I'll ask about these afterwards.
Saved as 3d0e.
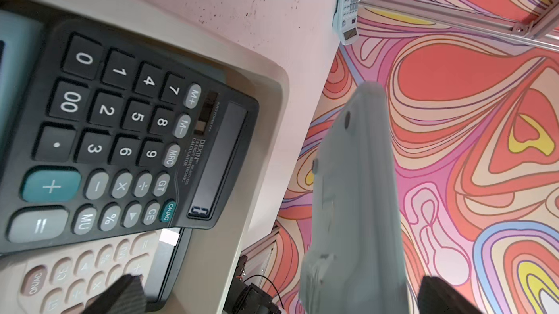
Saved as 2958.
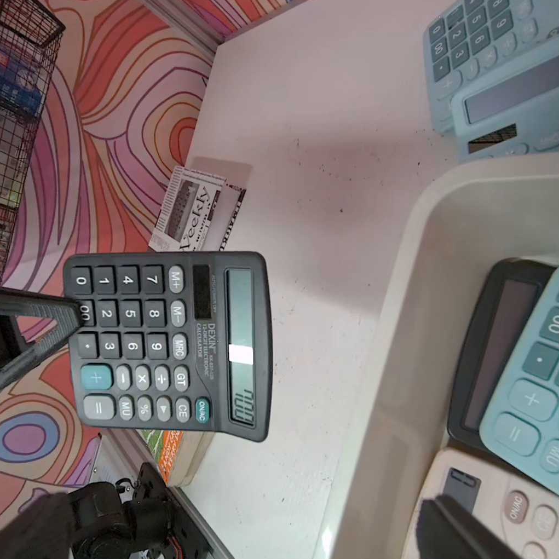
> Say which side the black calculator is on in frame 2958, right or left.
left
